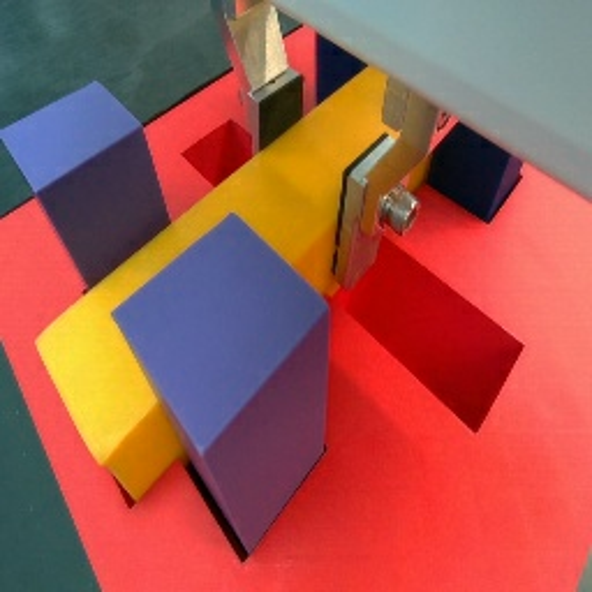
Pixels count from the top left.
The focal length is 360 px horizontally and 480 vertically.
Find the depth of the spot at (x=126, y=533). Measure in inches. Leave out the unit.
4.0

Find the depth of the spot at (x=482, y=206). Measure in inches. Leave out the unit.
5.9

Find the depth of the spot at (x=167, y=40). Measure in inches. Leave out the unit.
12.1

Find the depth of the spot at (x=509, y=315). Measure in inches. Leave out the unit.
5.1

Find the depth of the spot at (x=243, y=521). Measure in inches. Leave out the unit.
3.1

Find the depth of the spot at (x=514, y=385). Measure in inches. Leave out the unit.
4.6

